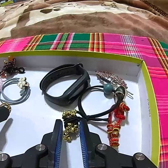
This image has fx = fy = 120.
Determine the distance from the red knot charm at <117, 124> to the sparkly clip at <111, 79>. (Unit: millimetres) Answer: 68 mm.
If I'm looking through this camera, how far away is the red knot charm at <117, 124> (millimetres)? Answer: 121 mm.
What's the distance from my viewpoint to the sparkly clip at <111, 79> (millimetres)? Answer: 170 mm.
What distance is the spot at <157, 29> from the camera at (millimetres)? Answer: 436 mm.
